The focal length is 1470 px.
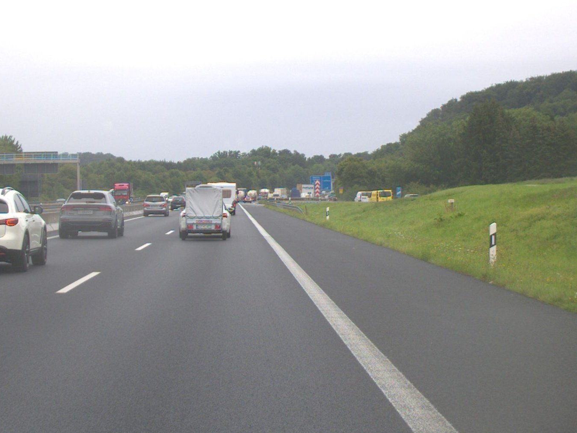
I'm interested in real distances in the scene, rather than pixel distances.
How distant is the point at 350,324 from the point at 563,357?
3811mm

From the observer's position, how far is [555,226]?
1663 inches

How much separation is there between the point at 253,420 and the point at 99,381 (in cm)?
228

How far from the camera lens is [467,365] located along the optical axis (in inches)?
529

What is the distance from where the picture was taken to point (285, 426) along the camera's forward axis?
32.2ft

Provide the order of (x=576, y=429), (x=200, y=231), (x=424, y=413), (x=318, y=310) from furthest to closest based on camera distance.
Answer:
1. (x=200, y=231)
2. (x=318, y=310)
3. (x=424, y=413)
4. (x=576, y=429)

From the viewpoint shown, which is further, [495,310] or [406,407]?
[495,310]

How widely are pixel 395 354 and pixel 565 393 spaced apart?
290 centimetres

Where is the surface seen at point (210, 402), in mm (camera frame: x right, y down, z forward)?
(-581, 1367, 10915)

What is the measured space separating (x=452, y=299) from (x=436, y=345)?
21.4ft

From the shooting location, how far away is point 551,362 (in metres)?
13.7

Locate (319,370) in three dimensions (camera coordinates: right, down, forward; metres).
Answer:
(0.27, 1.34, 12.93)

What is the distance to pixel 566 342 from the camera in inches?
615

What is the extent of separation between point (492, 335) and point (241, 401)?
6039mm

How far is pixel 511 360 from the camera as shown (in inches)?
543

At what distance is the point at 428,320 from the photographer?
18.2 meters

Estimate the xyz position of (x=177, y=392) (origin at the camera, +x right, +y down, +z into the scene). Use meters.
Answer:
(-0.85, 1.34, 11.30)

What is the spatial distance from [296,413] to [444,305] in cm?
1027

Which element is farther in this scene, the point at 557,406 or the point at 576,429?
the point at 557,406

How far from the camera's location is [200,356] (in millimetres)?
13678

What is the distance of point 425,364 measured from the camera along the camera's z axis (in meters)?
13.3

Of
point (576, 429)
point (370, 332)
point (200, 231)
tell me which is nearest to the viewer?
point (576, 429)

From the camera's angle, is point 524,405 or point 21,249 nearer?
point 524,405
